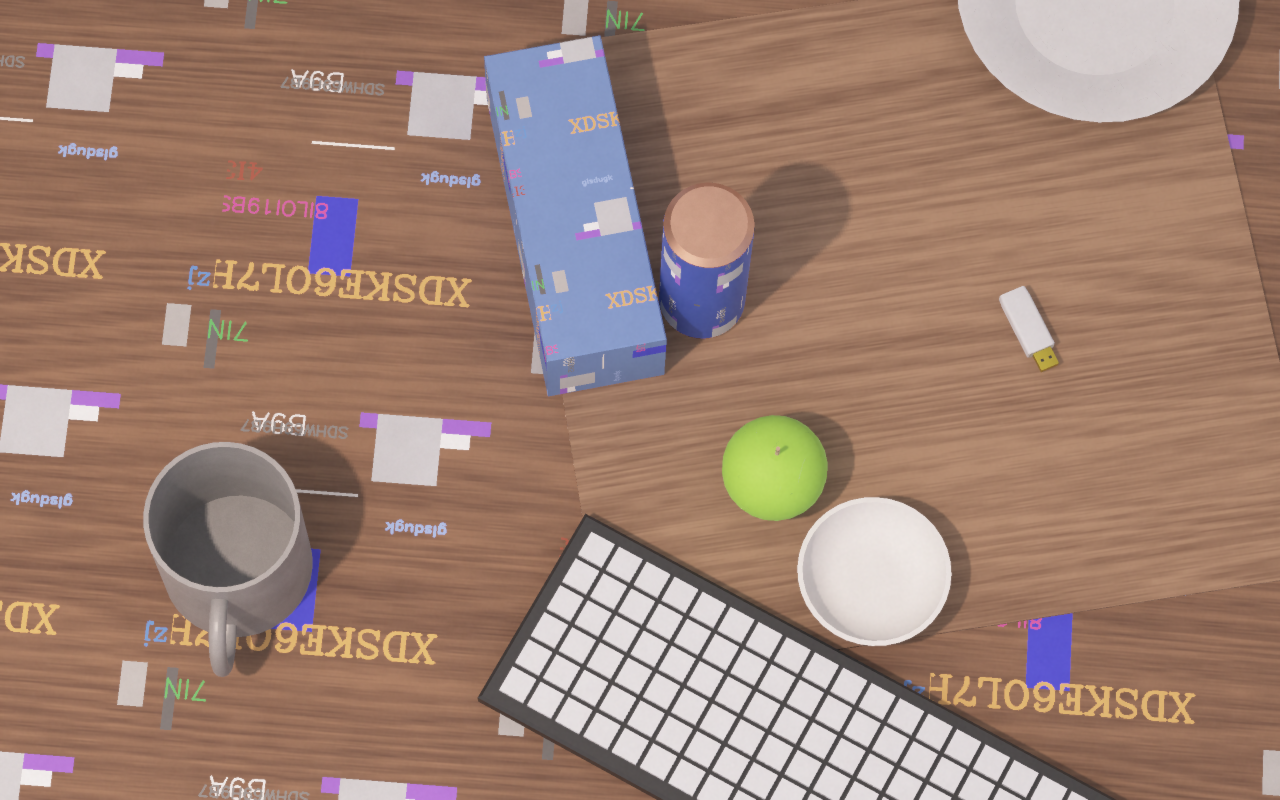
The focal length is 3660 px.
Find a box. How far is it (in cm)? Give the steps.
Location: (575, 216)
Endpoints: (541, 46), (610, 384)
Apparent span = sqrt((610 - 541)^2 + (384 - 46)^2) = 345 px
Actual span ≈ 21.1 cm
Distance from the camera = focal length * actual span / apparent span = 3660 * 21.1 / 345 = 223.8 cm
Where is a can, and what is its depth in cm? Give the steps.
Location: (705, 260)
Endpoints: (661, 258), (749, 263)
Apparent span = sqrt((749 - 661)^2 + (263 - 258)^2) = 88 px
Actual span ≈ 5.2 cm
Distance from the camera = focal length * actual span / apparent span = 3660 * 5.2 / 88 = 216.3 cm
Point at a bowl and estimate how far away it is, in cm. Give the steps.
Location: (874, 571)
Endpoints: (805, 537), (942, 605)
Apparent span = sqrt((942 - 805)^2 + (605 - 537)^2) = 153 px
Actual span ≈ 9.1 cm
Distance from the camera = focal length * actual span / apparent span = 3660 * 9.1 / 153 = 217.7 cm
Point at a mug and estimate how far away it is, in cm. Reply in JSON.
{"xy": [228, 543], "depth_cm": 219.7}
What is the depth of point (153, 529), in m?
2.12
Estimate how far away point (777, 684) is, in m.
2.16
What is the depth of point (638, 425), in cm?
222.7
